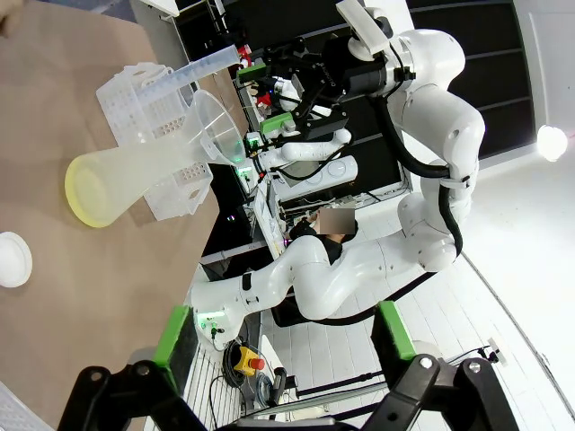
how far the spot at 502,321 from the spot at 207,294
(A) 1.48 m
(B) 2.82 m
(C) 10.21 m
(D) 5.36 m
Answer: (B)
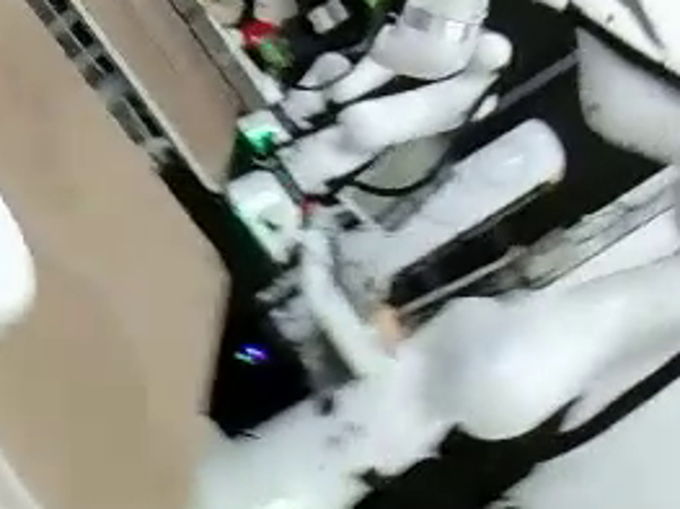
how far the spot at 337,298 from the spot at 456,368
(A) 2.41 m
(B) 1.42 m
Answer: (B)
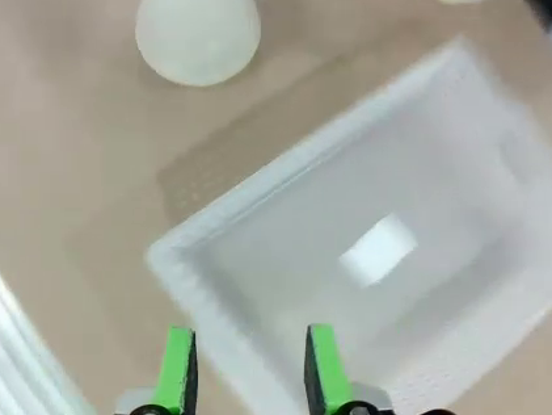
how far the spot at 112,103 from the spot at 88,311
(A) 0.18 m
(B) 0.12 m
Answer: (A)
